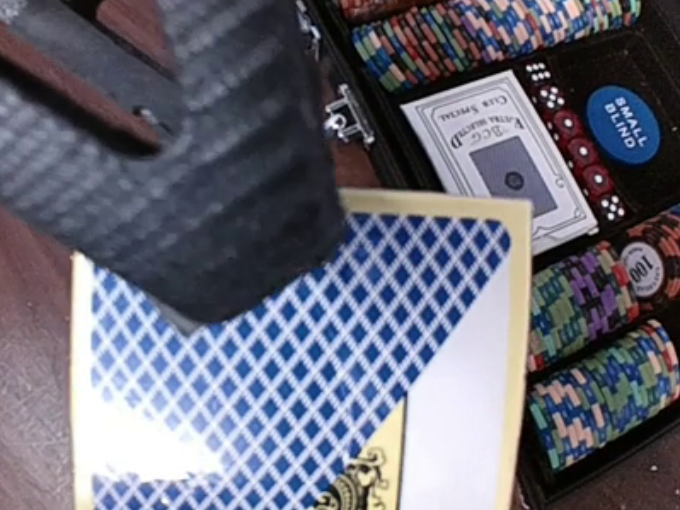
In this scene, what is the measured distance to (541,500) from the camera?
217mm

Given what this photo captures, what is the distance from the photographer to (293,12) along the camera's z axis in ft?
0.126

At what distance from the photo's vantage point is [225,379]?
0.074m

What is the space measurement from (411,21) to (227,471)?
0.803 ft

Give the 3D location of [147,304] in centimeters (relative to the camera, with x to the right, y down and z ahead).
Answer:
(-2.5, 0.7, 7.3)

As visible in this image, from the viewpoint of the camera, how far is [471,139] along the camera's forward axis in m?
0.263

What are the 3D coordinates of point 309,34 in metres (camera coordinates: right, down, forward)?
(-0.014, -0.110, 0.276)

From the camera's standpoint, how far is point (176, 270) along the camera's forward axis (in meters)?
0.044

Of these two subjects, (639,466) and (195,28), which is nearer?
(195,28)

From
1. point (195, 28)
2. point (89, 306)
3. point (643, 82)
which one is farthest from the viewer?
point (643, 82)

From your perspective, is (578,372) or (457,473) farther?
(578,372)

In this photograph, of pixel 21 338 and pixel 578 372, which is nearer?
pixel 578 372

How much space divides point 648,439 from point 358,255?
0.217 metres

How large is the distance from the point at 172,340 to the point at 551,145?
0.779 ft

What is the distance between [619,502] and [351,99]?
236mm

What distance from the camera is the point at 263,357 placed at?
75mm

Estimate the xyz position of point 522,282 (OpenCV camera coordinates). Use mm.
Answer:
(26, 4, 79)

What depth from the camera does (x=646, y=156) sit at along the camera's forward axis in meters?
0.289

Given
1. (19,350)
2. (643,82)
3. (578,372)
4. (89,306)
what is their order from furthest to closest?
(643,82) > (19,350) > (578,372) > (89,306)

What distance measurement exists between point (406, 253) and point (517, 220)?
0.017 m

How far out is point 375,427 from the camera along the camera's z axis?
7.5cm

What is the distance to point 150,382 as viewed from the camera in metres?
0.073
